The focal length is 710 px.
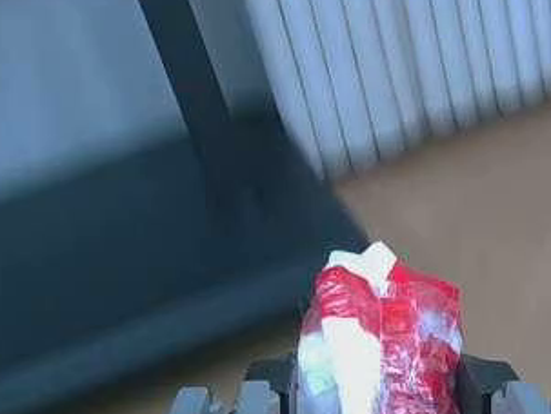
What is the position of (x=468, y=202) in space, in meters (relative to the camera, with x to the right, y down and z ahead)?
(0.198, -0.005, 0.715)

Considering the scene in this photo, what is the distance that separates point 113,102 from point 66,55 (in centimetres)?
7.9

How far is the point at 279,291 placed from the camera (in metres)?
0.57

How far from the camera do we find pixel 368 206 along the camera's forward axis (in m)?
0.76

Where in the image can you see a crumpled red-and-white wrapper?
(382,351)

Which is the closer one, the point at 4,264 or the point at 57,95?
the point at 4,264

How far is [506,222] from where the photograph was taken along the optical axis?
668mm

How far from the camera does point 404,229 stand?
0.70 meters

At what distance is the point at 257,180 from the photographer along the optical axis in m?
0.68

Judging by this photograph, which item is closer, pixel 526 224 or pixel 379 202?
pixel 526 224

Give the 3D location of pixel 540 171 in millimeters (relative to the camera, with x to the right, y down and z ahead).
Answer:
(279, -37, 724)

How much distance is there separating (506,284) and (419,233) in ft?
0.39

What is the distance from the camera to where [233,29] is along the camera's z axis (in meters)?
0.87

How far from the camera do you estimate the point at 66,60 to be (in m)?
0.89

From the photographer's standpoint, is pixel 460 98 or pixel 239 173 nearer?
pixel 239 173

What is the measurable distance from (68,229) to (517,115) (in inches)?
20.63

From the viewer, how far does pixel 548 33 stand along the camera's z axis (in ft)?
2.78

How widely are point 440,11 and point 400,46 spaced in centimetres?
6.0
